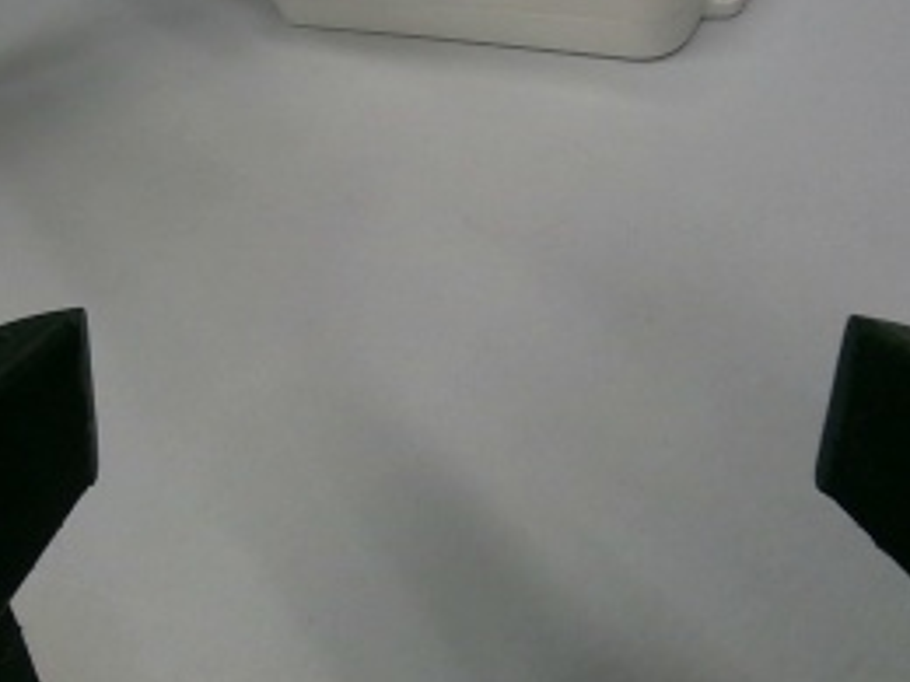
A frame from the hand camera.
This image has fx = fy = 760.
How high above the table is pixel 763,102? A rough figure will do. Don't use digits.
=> Zero inches.
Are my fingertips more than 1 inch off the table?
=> Yes.
